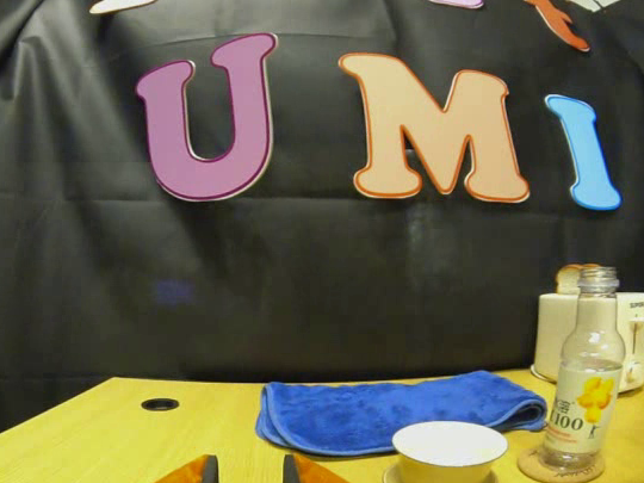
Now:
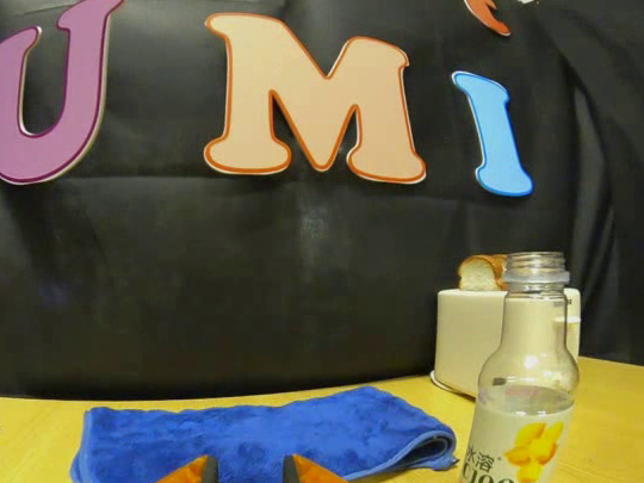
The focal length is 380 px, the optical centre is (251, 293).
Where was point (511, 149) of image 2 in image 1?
[600, 166]
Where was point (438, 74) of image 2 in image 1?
[533, 99]
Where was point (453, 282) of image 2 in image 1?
[552, 287]
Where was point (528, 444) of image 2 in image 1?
[589, 393]
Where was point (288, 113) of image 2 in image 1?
[416, 145]
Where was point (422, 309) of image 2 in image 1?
[527, 310]
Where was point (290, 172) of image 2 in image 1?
[421, 195]
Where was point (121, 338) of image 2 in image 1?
[282, 330]
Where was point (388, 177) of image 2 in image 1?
[499, 197]
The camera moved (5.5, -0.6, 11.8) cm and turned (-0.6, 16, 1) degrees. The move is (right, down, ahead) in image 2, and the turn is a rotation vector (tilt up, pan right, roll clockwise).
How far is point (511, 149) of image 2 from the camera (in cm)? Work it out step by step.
Match in image 1: (600, 166)
Lens distortion: too large to triangulate
Estimated depth ≈ 54.1 cm
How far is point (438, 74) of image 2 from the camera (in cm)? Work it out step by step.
Match in image 1: (533, 99)
Lens distortion: too large to triangulate
Estimated depth ≈ 50.2 cm
